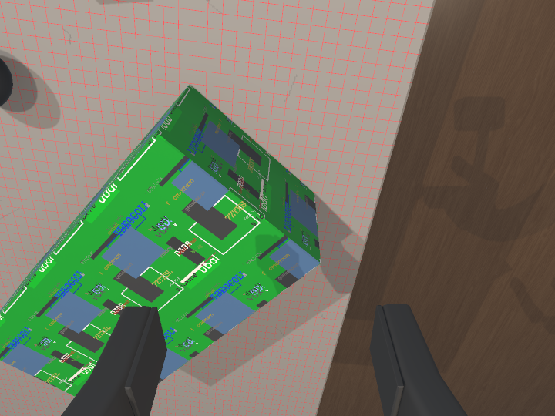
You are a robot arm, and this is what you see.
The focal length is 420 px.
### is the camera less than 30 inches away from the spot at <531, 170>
No

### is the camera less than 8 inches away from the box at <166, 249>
No

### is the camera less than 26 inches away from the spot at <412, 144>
No

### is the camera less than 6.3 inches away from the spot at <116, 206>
No

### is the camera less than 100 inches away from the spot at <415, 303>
Yes

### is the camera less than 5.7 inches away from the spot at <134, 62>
No

